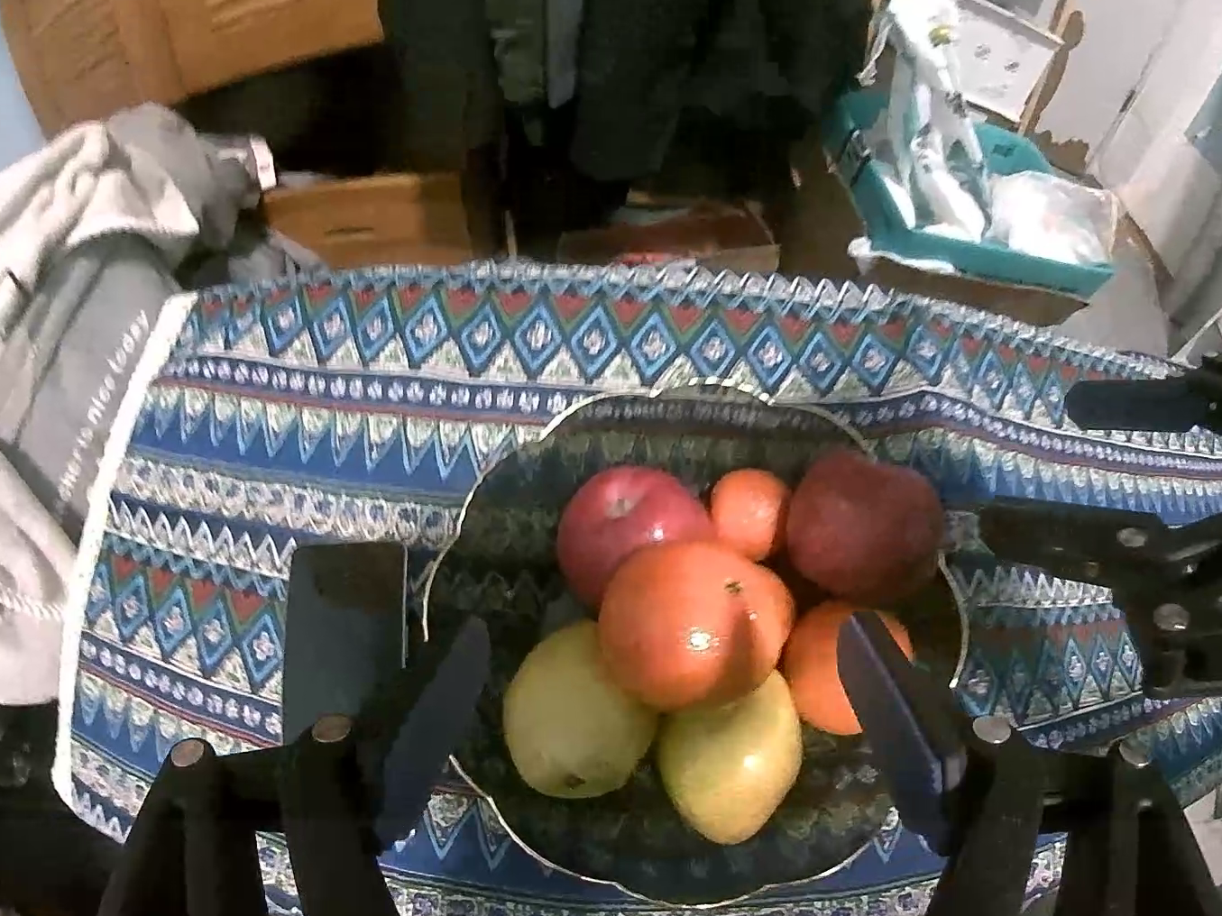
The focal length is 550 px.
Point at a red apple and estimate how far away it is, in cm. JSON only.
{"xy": [625, 508], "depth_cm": 23.8}
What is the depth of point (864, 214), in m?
0.494
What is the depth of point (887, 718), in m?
0.085
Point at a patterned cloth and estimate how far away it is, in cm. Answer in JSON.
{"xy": [325, 407], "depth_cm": 29.8}
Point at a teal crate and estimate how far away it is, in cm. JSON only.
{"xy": [850, 118], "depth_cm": 49.9}
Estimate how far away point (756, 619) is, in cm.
18.1
